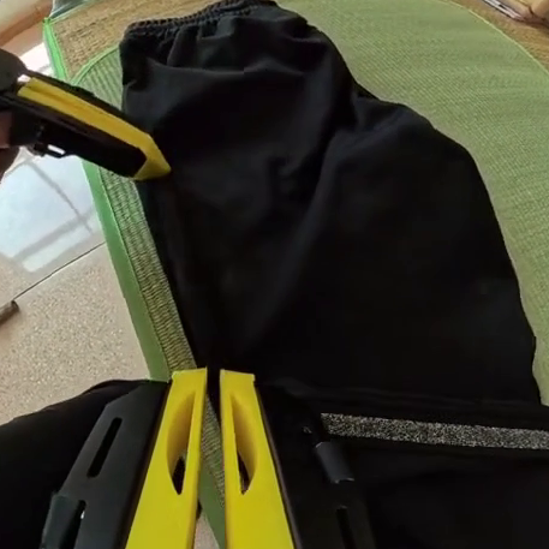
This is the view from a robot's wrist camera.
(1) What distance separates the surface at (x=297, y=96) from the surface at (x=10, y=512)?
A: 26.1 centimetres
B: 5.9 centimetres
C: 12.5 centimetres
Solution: A
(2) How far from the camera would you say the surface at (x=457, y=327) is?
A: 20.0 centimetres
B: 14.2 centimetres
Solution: B
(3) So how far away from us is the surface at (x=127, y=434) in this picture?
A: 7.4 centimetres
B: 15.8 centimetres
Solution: A
